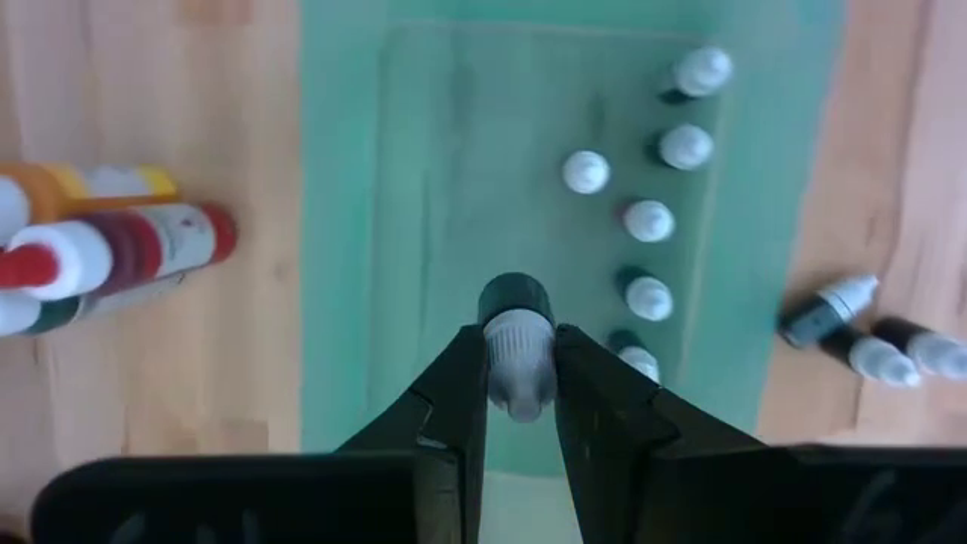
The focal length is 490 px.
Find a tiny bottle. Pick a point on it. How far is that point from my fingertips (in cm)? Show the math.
Where the fingertips would meet: at (528, 352), depth ~ 10.9 cm
Tiny bottle: at (827, 310), depth ~ 23.0 cm
Forward = object depth - fingertip depth = 23.0 - 10.9 = 12.1 cm
Right of the fingertips ~ 15.3 cm
Down from the fingertips ~ 0.1 cm
Total distance = sqrt(forward**2 + right**2 + down**2) = sqrt(12.1**2 + 15.3**2 + 0.1**2) = 19.5 cm
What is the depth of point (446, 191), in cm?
25.0
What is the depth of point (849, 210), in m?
0.24
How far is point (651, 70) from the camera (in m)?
0.23
